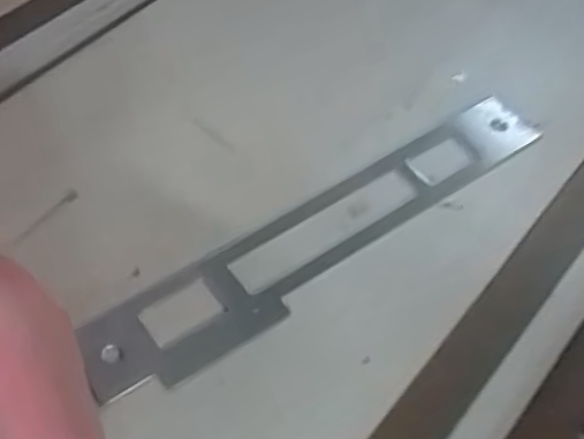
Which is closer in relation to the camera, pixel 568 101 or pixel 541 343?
pixel 541 343

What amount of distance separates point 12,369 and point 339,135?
0.20 meters

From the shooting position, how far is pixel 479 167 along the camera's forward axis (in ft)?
1.08

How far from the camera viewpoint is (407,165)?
32.7cm

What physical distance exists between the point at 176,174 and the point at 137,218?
28 mm

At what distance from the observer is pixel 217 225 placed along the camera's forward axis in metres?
0.30

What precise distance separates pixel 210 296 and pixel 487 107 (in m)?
0.16

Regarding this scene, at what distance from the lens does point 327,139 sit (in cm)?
33.4

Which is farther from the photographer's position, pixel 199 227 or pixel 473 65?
pixel 473 65

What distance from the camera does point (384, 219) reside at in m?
0.31

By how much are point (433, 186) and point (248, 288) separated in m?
0.10

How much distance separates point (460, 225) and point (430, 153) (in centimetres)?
4.0

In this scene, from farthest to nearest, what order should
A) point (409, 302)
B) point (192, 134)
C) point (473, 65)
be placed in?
point (473, 65) > point (192, 134) > point (409, 302)

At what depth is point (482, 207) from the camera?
315mm

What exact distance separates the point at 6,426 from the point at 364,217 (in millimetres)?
172

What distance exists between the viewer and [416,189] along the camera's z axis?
1.045 feet

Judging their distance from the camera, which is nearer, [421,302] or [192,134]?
[421,302]

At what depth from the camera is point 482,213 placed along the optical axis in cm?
31.3

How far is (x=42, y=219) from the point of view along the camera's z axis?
0.30m

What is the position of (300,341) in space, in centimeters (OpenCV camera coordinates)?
(0.3, 4.3, 26.9)

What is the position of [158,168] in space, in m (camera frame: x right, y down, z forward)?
(-0.056, -0.021, 0.316)

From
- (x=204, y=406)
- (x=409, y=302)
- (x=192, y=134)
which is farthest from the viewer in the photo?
(x=192, y=134)

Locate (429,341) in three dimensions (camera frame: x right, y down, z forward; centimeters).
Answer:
(4.9, 4.4, 27.3)
